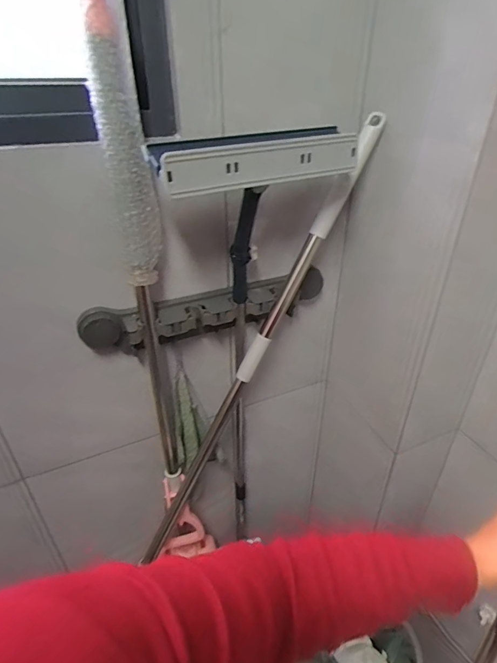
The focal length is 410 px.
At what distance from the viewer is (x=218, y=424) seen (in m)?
0.778

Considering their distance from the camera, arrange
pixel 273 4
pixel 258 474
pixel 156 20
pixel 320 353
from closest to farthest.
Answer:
pixel 156 20 < pixel 273 4 < pixel 320 353 < pixel 258 474

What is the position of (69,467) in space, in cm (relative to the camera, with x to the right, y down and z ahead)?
(-34.8, 26.3, 81.5)

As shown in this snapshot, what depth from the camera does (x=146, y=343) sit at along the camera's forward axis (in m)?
0.684

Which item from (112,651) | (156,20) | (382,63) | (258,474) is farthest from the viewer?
(258,474)

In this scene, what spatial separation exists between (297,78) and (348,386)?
0.639m

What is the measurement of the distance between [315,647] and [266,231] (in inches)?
23.87

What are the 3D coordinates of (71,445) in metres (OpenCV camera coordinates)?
(-0.341, 0.219, 0.806)

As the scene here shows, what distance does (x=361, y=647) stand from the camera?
3.699 feet

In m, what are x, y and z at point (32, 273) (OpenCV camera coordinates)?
(-0.418, -0.112, 0.805)

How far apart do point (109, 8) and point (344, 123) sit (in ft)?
1.246

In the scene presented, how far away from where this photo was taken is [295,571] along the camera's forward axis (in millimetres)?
349

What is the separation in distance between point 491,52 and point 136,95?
415mm

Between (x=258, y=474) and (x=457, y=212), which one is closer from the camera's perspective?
(x=457, y=212)

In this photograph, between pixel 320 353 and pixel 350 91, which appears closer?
pixel 350 91

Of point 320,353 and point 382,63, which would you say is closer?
point 382,63

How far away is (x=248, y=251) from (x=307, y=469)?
27.60 inches

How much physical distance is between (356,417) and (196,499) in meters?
0.424

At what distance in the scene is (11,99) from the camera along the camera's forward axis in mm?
447

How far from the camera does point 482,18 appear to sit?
45.2 centimetres

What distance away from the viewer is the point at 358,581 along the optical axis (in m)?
0.347

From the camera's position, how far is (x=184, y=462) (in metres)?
0.836

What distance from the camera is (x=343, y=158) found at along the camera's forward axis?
55.4cm
